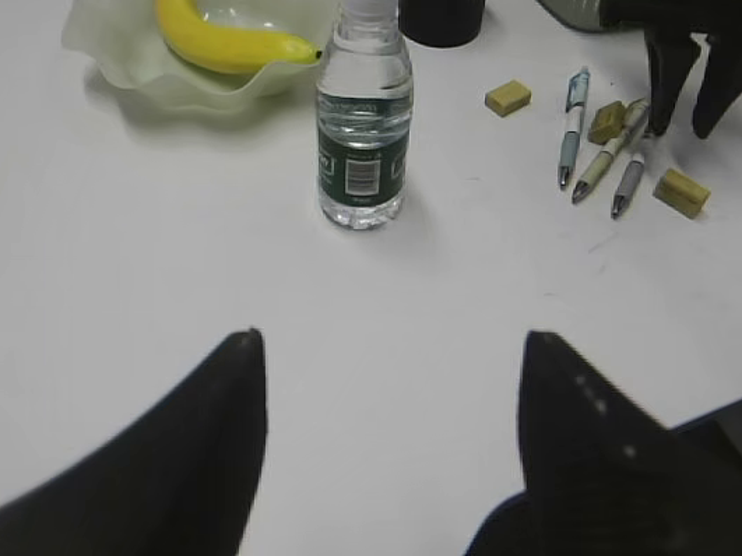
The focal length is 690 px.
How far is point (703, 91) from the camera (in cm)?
45.7
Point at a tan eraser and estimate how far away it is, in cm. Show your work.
Position in the image: (507, 98)
Edges: (489, 108), (526, 88)
Size in the image = √((526 - 489)² + (108 - 88)²) = 42 px
Real size ≈ 3.4 cm
Distance from the camera = focal length × real size / size in the image = 690 × 3.4 / 42 = 55.9 cm
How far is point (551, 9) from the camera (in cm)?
63.9
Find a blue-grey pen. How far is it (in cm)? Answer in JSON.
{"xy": [579, 84], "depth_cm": 56.1}
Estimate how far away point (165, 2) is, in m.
0.564
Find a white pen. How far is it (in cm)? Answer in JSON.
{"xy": [601, 164], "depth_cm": 49.5}
